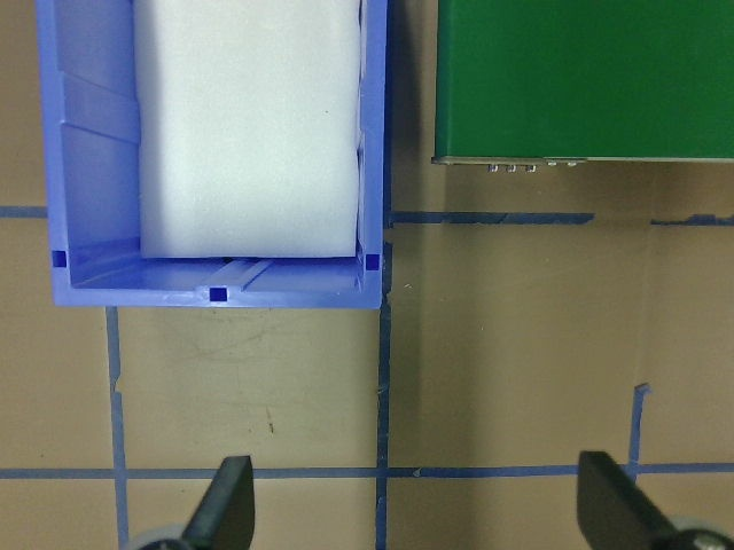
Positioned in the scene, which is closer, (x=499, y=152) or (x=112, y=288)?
(x=112, y=288)

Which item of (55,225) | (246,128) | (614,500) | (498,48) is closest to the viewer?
(614,500)

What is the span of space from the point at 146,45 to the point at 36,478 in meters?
0.399

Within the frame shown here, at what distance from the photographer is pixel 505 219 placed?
466mm

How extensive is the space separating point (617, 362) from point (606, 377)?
17mm

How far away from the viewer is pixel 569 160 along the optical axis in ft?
1.292

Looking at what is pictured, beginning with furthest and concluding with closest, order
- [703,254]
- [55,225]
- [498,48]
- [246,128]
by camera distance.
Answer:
[703,254] > [246,128] > [498,48] > [55,225]

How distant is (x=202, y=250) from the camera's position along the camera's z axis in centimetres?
42.4

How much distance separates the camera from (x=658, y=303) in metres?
0.481

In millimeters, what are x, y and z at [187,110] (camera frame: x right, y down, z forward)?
(-143, -128, 411)

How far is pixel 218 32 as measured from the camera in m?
0.404

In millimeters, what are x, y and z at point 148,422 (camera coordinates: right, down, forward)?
(-204, 134, 485)

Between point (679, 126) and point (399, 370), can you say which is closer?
point (679, 126)

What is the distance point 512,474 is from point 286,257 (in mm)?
296

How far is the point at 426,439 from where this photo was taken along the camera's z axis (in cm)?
49.4

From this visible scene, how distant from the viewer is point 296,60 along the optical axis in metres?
0.409

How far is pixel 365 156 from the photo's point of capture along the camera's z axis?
32.2cm

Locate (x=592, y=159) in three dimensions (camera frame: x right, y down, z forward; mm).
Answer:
(164, -86, 394)

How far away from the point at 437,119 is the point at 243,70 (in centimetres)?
15.4

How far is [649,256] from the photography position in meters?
0.474

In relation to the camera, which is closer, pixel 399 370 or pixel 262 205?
pixel 262 205

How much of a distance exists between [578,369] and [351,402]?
0.211 meters

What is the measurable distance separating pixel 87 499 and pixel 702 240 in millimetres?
611
